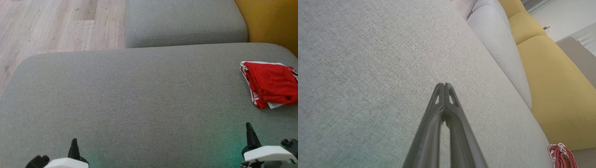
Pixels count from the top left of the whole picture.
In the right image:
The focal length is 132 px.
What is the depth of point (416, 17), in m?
0.212
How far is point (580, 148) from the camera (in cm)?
73.7
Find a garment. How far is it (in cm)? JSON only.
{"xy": [561, 157], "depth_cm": 42.9}
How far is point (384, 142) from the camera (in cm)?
12.1
